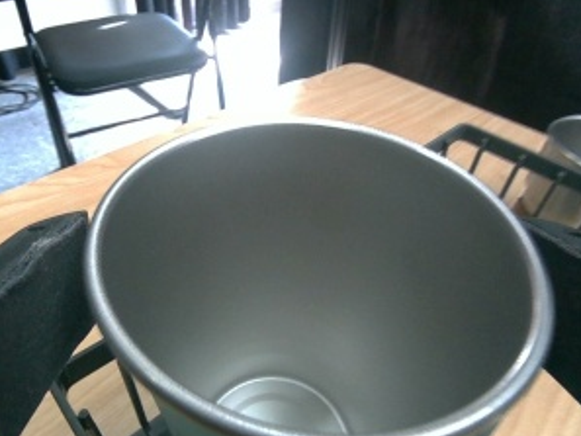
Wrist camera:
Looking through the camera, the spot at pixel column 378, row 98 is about 49.2 cm away.
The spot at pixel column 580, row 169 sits 26.0 cm from the camera.
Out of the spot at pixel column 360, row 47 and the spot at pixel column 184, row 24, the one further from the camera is the spot at pixel column 184, row 24.
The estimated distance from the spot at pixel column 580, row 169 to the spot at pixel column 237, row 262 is 23.9 cm.
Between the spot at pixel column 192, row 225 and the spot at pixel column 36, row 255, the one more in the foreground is the spot at pixel column 36, row 255.
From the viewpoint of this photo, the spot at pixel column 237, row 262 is 11.2 cm away.
